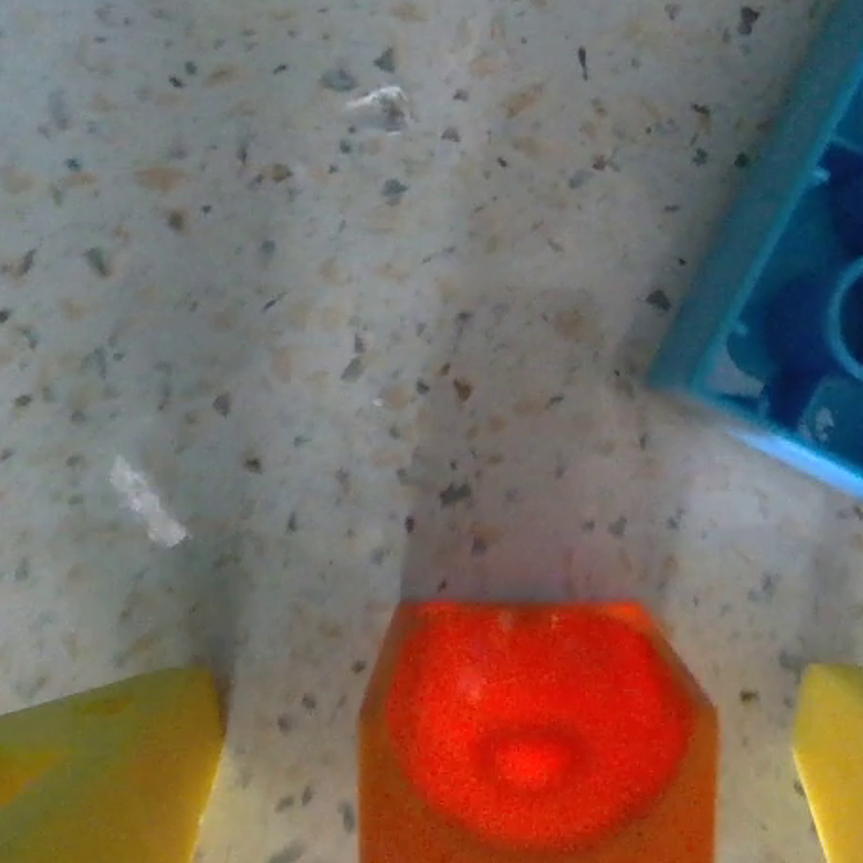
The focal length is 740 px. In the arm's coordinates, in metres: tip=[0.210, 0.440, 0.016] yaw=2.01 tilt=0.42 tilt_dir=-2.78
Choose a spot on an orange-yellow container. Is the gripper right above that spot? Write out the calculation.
Orange-yellow container: at (539, 737)
Where the gripper would land: (504, 703)
Offset right in the image ~ 0.003 m
Offset up in the image ~ 0.003 m
Image right, in the arm's axes = (cos(yaw), sin(yaw)) = (cos(2.01), sin(2.01)) = (-0.425, 0.905)
Image up, in the arm's axes = (-sin(yaw), cos(yaw)) = (-0.905, -0.425)
Move = offset right * image right + offset up * image up = 0.003 * (-0.425, 0.905) + 0.003 * (-0.905, -0.425) = (-0.004, 0.001) m
New position = tip + move = (0.210, 0.440) + (-0.004, 0.001) = (0.206, 0.441) m
Length of the move = sqrt((-0.004)**2 + 0.001**2) = 0.004 m
Lined up (within 0.02 m)? 0.004 < 0.02, so yes
